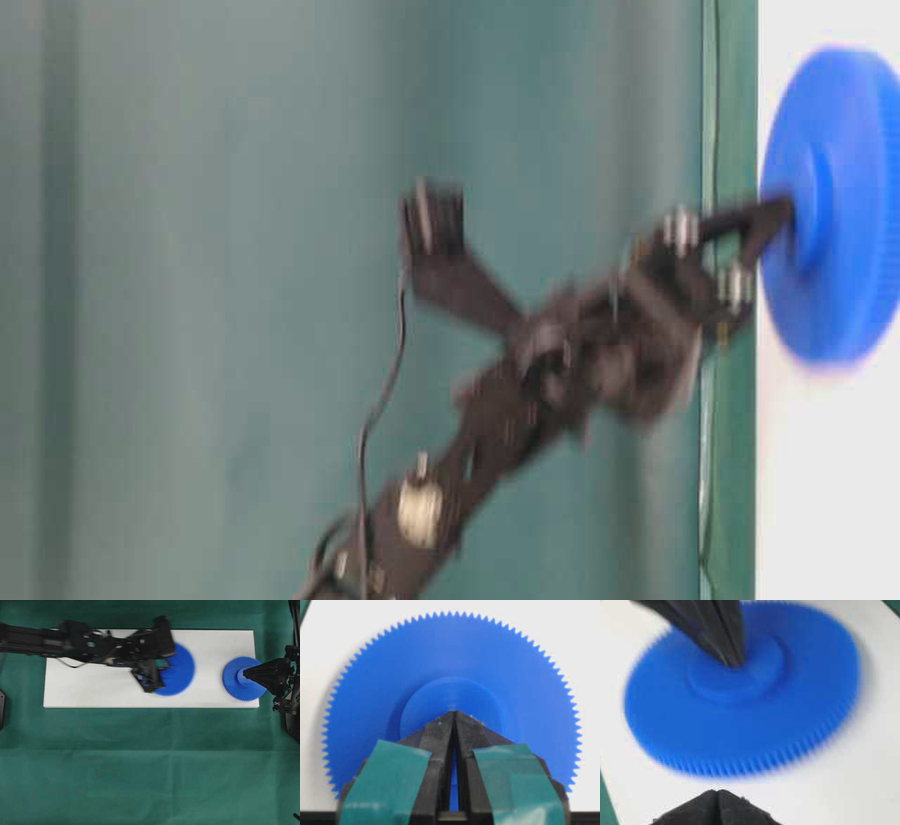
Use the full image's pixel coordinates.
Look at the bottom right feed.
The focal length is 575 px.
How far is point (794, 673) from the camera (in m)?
0.35
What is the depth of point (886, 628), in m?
0.37
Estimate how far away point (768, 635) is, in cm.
36.8
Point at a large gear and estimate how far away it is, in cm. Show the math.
Location: (795, 705)
Opposite edges: (633, 735), (856, 647)
Size in the image = √((856 − 633)² + (735 − 647)²) = 240 px
Actual size ≈ 14.5 cm
Depth = focal length × actual size / size in the image = 575 × 14.5 / 240 = 34.7 cm
